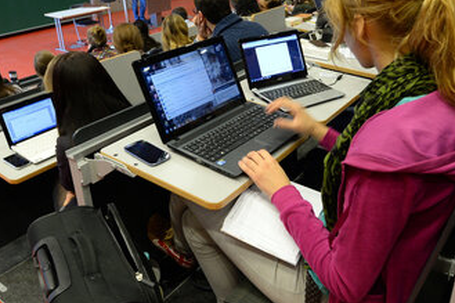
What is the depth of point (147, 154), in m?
1.411
